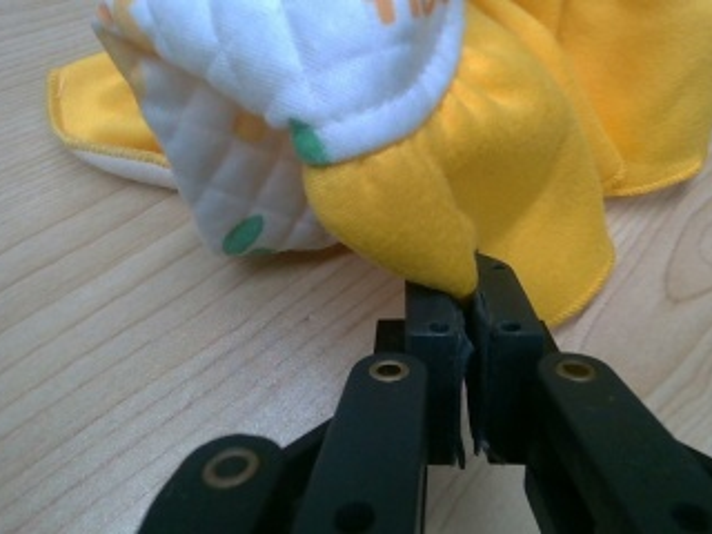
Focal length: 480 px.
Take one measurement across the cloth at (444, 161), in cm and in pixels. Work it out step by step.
Actual size ~ 18.0 cm
Opposite edges: (92, 161), (701, 161)
Size in the image = 701 - 92 = 609 px
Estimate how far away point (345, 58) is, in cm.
6.6
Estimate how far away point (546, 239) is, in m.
0.102
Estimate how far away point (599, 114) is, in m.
0.144
